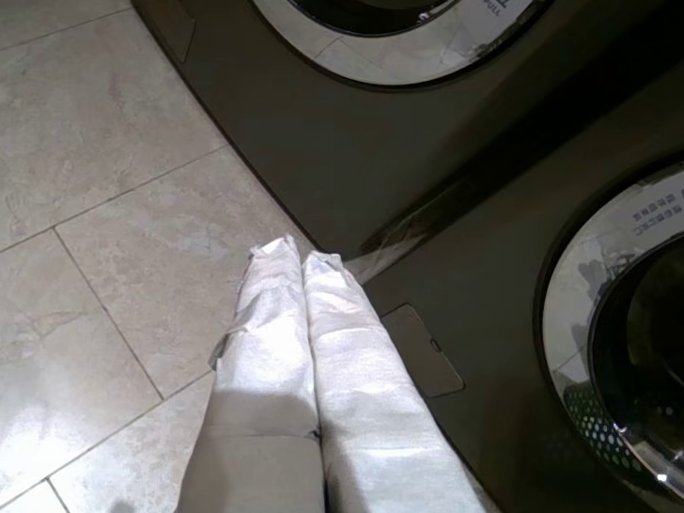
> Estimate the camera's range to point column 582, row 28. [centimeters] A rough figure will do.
about 65 cm
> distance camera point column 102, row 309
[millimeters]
about 933 mm
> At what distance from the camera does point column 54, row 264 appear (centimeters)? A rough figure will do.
about 92 cm
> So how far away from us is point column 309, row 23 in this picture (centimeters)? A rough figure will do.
about 86 cm
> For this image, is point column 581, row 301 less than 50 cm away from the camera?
nope
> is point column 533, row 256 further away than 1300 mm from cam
nope
